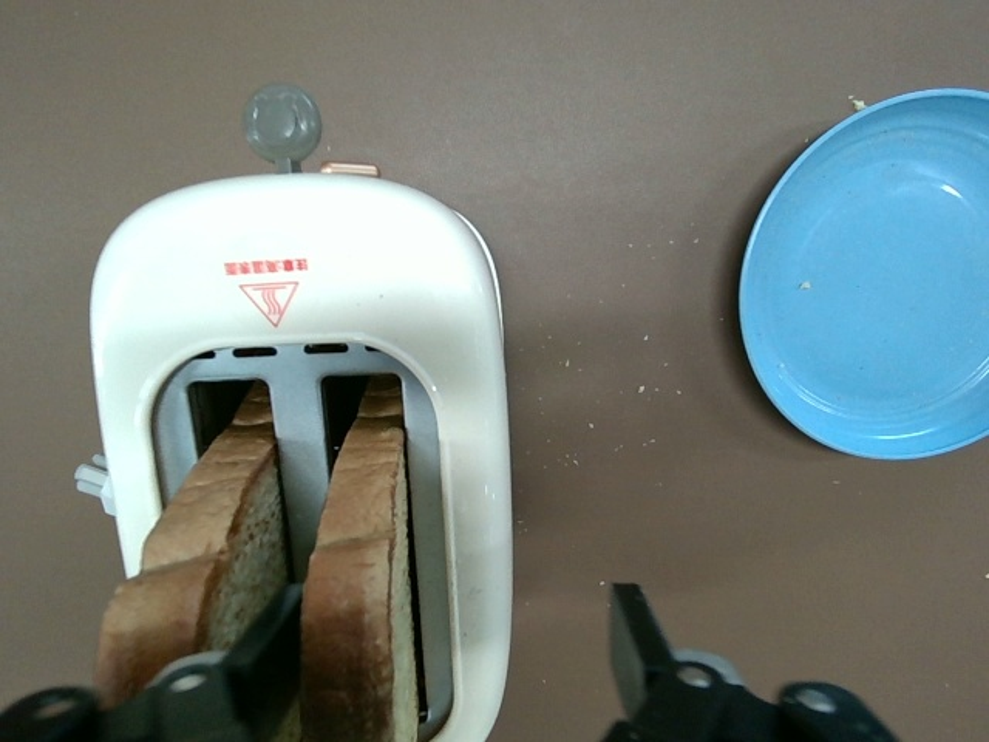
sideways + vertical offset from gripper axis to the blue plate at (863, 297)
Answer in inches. right 8.6 and up 3.6
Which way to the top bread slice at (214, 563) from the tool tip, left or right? left
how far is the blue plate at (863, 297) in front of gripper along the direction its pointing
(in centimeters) 18.6
